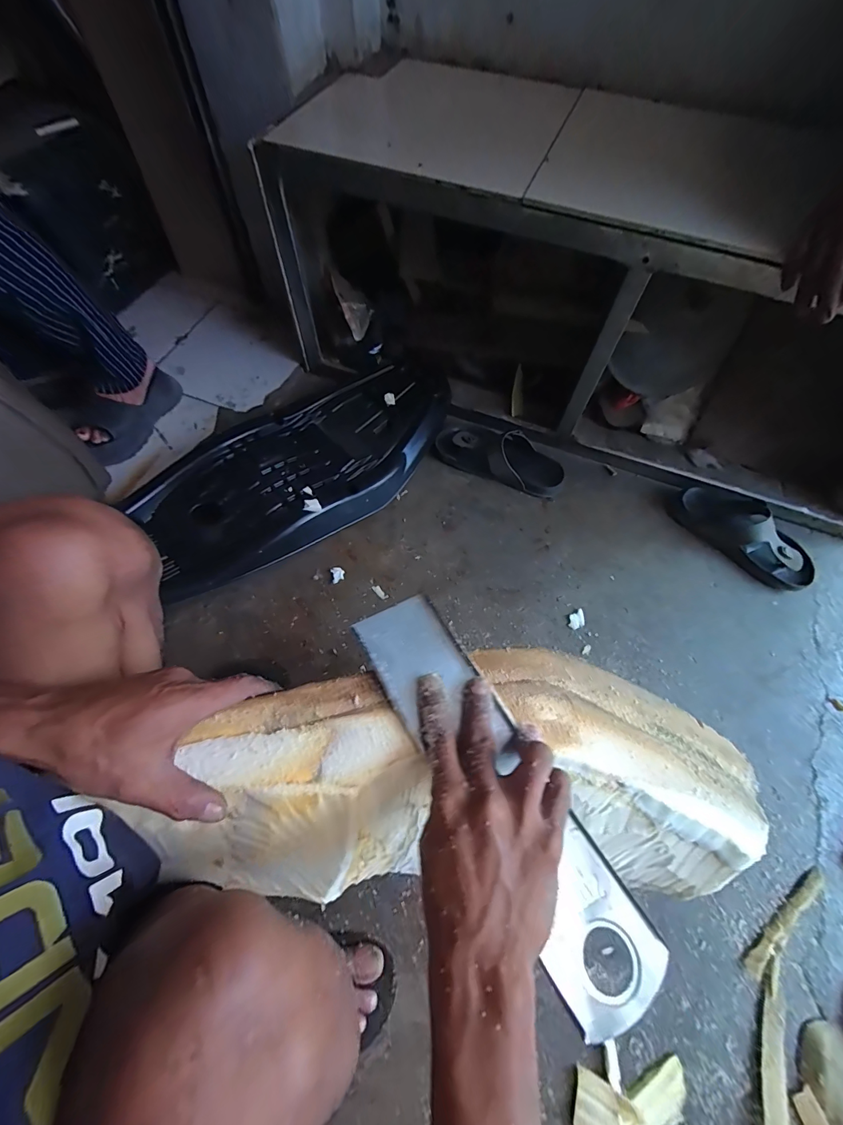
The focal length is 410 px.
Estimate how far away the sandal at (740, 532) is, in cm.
76.6
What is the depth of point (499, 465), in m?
0.80
